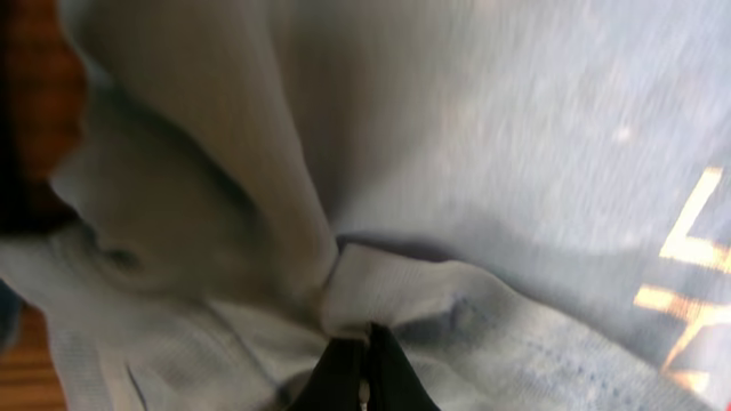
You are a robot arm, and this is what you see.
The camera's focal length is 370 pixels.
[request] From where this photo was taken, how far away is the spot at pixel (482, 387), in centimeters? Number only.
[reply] 10.3
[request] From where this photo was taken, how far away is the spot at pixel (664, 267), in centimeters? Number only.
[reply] 9.3
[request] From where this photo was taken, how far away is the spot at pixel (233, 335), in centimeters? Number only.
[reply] 9.4
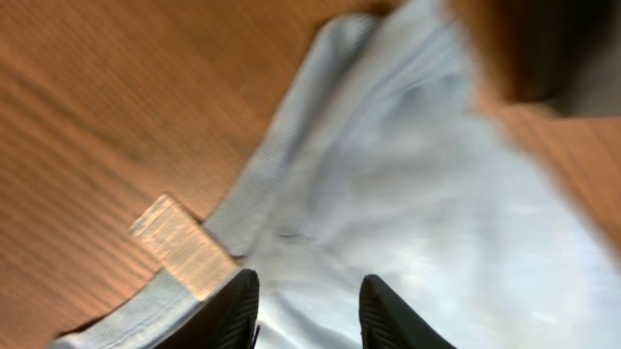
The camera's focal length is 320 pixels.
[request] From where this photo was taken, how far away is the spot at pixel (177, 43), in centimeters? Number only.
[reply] 12.4
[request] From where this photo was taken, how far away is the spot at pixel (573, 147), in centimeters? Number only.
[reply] 14.1
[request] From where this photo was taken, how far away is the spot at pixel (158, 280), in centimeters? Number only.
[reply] 15.1
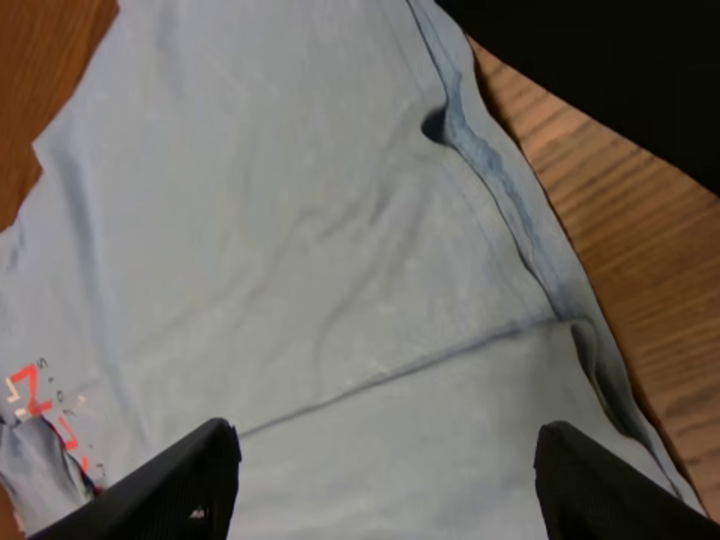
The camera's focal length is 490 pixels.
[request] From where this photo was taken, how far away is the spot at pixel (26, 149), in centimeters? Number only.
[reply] 33.5
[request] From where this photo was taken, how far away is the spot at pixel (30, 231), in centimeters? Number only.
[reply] 36.0
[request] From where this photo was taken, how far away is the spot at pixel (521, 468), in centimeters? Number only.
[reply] 19.6
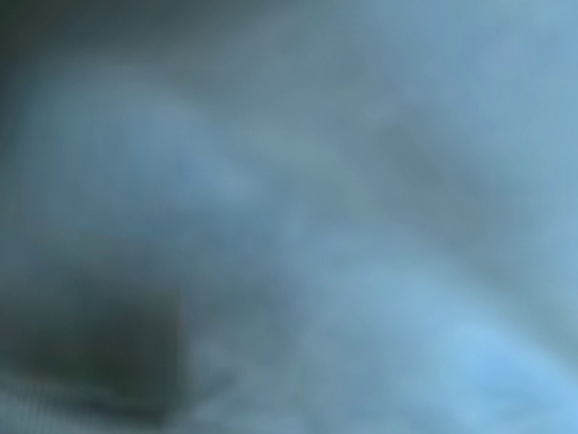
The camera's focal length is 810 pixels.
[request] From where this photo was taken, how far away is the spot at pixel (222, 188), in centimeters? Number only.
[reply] 10.5
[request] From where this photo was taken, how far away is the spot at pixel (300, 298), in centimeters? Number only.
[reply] 11.4
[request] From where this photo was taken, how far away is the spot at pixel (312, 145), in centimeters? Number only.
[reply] 10.5
